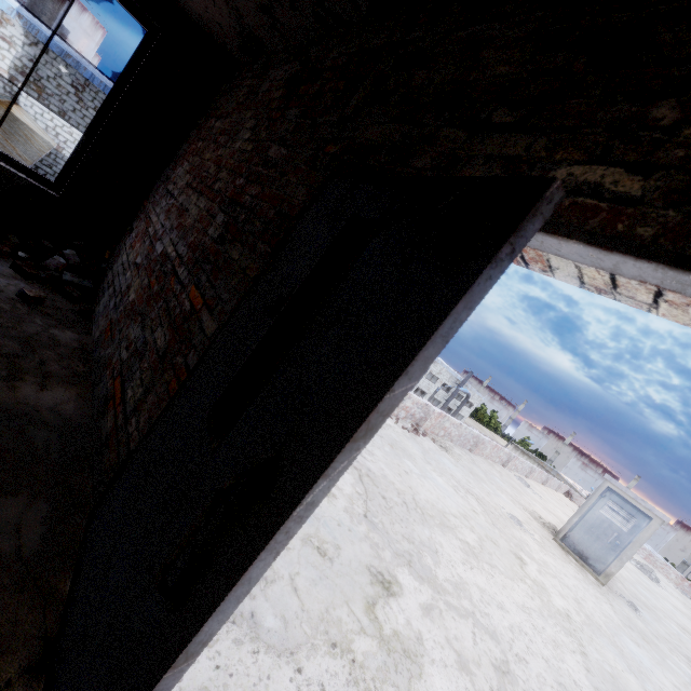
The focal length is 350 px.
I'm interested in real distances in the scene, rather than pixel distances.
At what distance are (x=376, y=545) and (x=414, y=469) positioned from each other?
3356 mm

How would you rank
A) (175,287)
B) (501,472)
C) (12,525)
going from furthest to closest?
(501,472), (175,287), (12,525)

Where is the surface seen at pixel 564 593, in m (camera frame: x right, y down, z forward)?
(3.86, 4.38, 6.10)

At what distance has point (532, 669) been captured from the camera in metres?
3.38

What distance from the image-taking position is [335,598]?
2.50 meters

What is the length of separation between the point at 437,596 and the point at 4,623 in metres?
3.34

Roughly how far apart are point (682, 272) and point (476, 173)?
625mm

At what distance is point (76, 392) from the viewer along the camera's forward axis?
257 centimetres

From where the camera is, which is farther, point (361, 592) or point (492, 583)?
point (492, 583)

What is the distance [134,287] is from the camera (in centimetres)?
309

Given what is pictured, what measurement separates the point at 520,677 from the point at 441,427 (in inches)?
345

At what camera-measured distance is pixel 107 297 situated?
361cm

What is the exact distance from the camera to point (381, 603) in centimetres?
278

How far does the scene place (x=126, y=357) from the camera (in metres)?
2.48

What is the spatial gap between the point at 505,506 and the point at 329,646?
8669mm

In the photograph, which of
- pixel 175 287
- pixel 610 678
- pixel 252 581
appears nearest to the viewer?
pixel 252 581

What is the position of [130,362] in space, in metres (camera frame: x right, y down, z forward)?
(-1.50, 0.12, 2.40)

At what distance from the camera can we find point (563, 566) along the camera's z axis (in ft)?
25.3

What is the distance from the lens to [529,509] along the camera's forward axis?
1142 cm

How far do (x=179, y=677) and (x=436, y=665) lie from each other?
8.60 ft

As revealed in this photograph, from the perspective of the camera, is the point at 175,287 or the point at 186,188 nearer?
the point at 175,287

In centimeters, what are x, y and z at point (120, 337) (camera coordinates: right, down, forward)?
(-181, -6, 277)

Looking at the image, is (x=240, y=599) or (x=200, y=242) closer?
(x=240, y=599)
